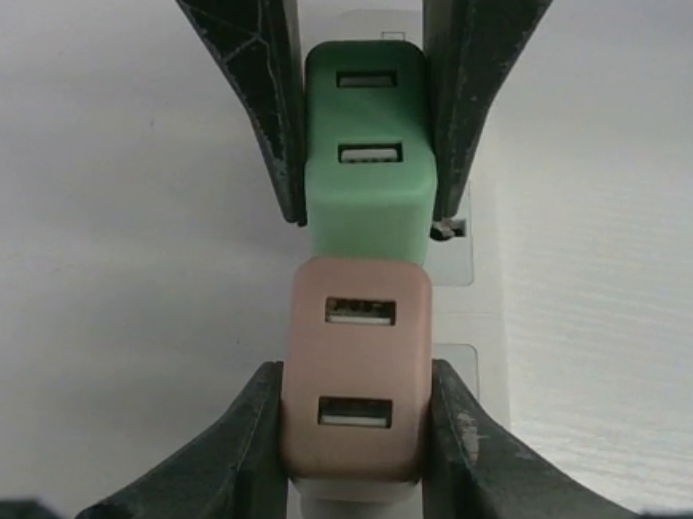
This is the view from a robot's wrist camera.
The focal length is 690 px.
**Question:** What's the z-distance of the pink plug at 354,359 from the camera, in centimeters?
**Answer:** Around 11.6 cm

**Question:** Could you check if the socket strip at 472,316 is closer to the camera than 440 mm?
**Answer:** Yes

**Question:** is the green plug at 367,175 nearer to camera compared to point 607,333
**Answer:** Yes

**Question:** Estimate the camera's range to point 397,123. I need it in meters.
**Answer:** Around 0.131 m

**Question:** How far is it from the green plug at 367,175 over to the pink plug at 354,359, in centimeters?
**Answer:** Around 3.4 cm

